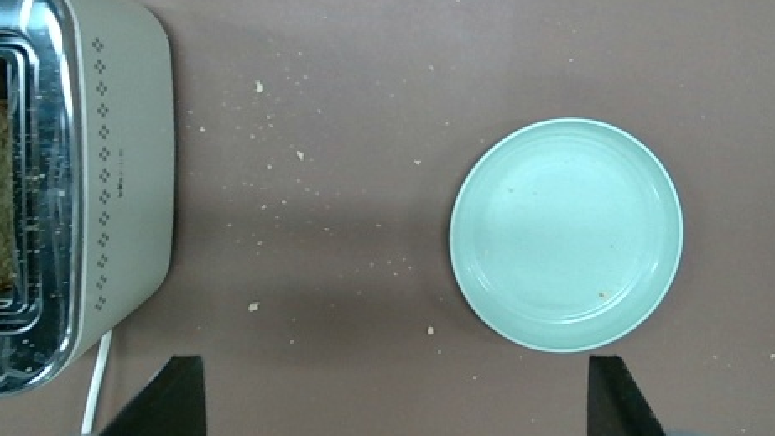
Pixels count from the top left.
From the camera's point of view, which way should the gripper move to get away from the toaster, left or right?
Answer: right
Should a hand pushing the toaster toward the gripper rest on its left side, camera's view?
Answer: yes
